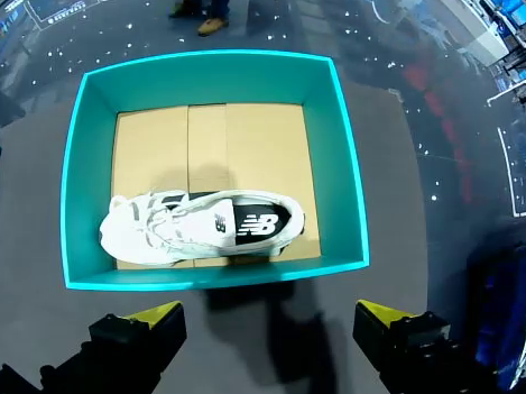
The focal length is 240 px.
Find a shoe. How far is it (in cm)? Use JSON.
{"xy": [164, 228], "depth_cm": 27.1}
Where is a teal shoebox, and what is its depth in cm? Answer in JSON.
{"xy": [221, 76], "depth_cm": 31.0}
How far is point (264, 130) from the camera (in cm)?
39.8
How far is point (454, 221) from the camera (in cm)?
129.3
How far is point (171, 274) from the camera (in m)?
0.283
